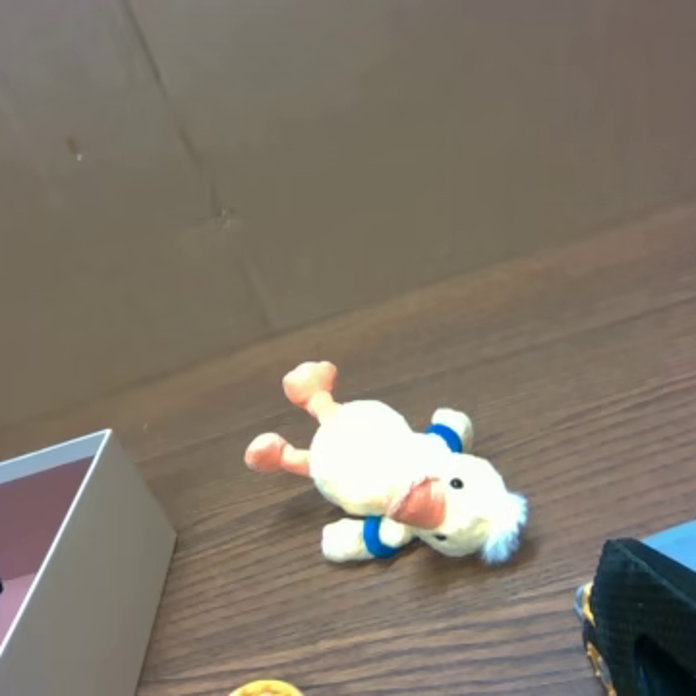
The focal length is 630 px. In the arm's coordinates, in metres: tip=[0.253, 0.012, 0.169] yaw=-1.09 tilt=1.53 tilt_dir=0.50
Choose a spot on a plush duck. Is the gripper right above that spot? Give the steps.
Plush duck: at (428, 493)
Going straight down, the gripper lands: below the image
Gap right in the image ≈ 0.017 m
Gap up in the image ≈ 0.166 m
Image right, in the arm's axes = (cos(yaw), sin(yaw)) = (cos(-1.09), sin(-1.09)) = (0.462, -0.887)
Image up, in the arm's axes = (-sin(yaw), cos(yaw)) = (0.887, 0.462)
Move = gap right * image right + gap up * image up = 0.017 * (0.462, -0.887) + 0.166 * (0.887, 0.462) = (0.155, 0.062) m
New position = tip + move = (0.253, 0.012) + (0.155, 0.062) = (0.408, 0.074) m
Length of the move = sqrt(0.155^2 + 0.062^2) = 0.167 m
Lined up (within 0.02 m)? 0.167 >= 0.02, so no
